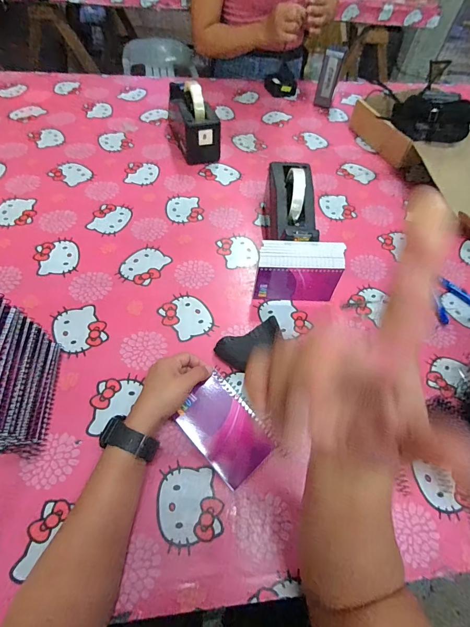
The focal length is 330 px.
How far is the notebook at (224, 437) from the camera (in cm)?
41.9
